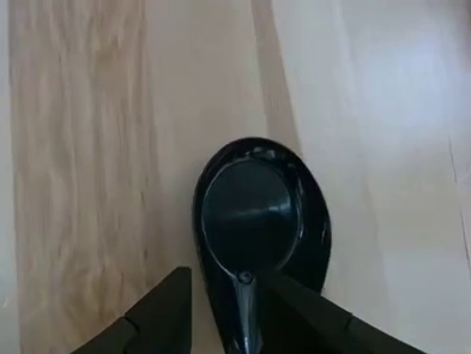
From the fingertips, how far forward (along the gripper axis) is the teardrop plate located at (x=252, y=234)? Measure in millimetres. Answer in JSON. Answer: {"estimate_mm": 21}
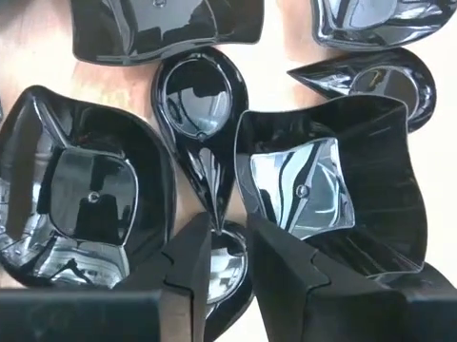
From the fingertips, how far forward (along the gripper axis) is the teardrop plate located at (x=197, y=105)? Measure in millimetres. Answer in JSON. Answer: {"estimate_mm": 70}
